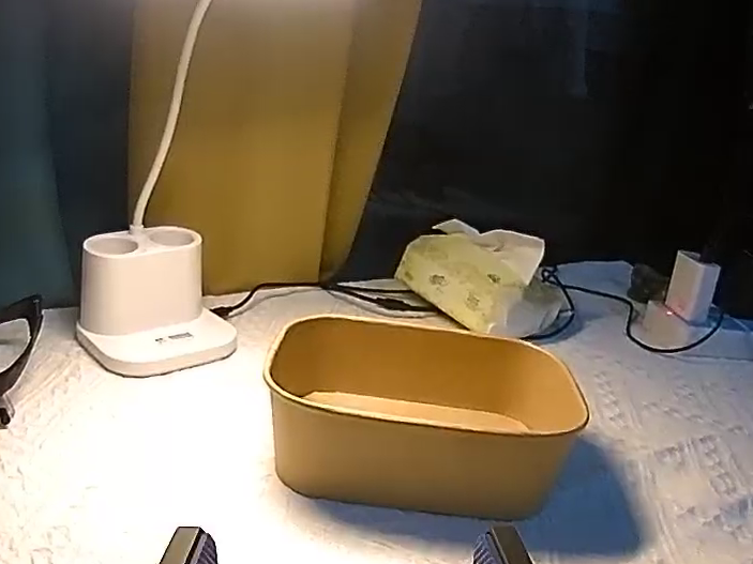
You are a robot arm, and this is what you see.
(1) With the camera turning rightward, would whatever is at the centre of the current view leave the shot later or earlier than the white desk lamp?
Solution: later
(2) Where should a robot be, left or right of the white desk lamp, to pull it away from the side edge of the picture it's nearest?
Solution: right
